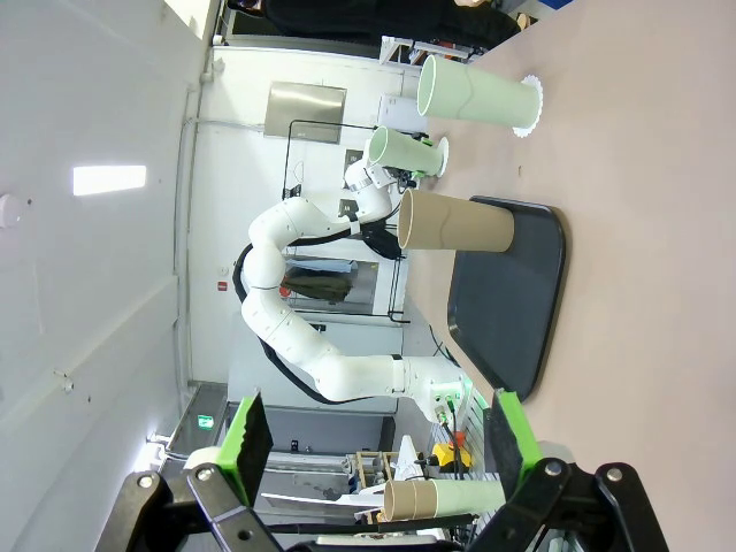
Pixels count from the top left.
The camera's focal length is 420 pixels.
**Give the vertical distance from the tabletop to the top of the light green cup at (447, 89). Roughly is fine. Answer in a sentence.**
Its top is 16 centimetres up.

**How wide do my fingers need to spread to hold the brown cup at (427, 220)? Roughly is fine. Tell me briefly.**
roughly 7 centimetres

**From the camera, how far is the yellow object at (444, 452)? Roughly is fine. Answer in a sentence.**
Its depth is about 99 centimetres.

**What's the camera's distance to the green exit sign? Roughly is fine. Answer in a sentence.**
I'd say 440 centimetres.

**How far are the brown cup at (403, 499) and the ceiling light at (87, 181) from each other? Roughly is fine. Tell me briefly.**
approx 264 centimetres

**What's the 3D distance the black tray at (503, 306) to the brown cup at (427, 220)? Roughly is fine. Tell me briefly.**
Just about 18 centimetres.

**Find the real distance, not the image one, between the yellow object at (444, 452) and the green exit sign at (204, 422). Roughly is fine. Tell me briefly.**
approx 418 centimetres

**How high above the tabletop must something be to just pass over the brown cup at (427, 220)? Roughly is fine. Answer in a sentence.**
It reaches 16 centimetres.

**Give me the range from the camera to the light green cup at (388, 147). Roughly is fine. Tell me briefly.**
89 centimetres from the camera.

